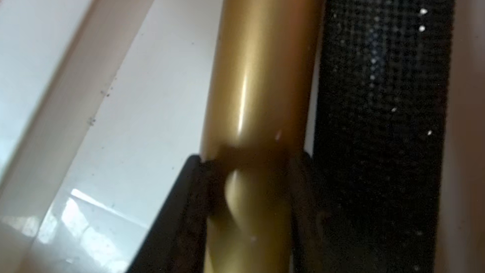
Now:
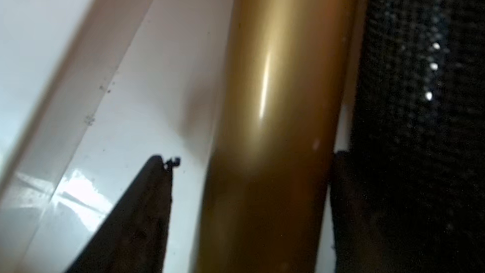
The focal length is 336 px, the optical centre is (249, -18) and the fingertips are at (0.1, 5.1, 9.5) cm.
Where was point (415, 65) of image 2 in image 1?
[355, 64]
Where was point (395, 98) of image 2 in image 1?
[341, 92]
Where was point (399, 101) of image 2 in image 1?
[344, 94]
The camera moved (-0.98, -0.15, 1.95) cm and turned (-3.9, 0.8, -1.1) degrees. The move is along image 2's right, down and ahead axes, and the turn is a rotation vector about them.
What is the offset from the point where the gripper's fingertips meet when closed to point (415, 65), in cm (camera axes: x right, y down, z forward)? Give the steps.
Same point in image 1: (355, 64)
Lens distortion: small
Without the rotation = (355, 64) rotated by (3.9, -0.8, 1.1) degrees = (347, 42)
Shift in x = 347 - 415 = -68 px
Pixels from centre = 347 - 249 = 98 px
Depth = (focal length * move right - pixels from centre * move ahead) / shift = (336 * (-0.98) - 98 * 1.95) / (-68) = (-329.28 - 191.1) / (-68) = -520.38 / (-68) = 7.7 cm
Right of the camera = (x - centre x) * depth / focal length = (415 - 249) * 7.7 / 336 = 3.8 cm
Down from the camera = (y - centre y) * depth / focal length = (65 - (-18)) * 7.7 / 336 = 1.9 cm
From the fingertips = (right, down, depth) - fingertips = (3.8, 1.9, 7.7) - (0.1, 5.1, 9.5) = (3.7, -3.2, -1.8) cm
Is that point where the fingertips would close? no
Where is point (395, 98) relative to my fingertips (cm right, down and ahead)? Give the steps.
Same point in image 1: (341, 92)
Lens distortion: small
Without the rotation = (341, 92) rotated by (3.9, -0.8, 1.1) degrees = (332, 68)
Shift in x = 332 - 395 = -63 px
Pixels from centre = 332 - 249 = 83 px
Depth = (focal length * move right - pixels from centre * move ahead) / shift = (336 * (-0.98) - 83 * 1.95) / (-63) = (-329.28 - 161.85) / (-63) = -491.13 / (-63) = 7.8 cm
Right of the camera ≈ 3.4 cm
Down from the camera ≈ 2.5 cm
From the fingertips = (right, down, depth) - fingertips = (3.4, 2.5, 7.8) - (0.1, 5.1, 9.5) = (3.3, -2.6, -1.7) cm
Is that point where the fingertips would close? no
